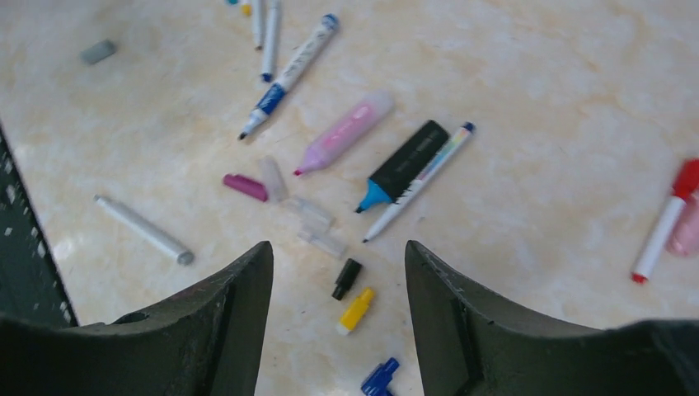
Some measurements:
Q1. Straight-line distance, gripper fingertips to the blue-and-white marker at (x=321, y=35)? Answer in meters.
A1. 0.239 m.

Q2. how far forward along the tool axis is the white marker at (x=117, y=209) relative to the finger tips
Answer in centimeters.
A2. 12.1 cm.

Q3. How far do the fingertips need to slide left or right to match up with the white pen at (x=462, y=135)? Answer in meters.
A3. Right: 0.097 m.

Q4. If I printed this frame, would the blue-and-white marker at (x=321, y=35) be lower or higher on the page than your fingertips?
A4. Higher.

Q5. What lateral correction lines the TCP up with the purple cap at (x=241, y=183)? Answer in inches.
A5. Left: 3.5 in.

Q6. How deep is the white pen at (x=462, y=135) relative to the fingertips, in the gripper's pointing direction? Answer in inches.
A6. 5.9 in.

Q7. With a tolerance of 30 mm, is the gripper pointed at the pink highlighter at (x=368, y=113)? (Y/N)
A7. N.

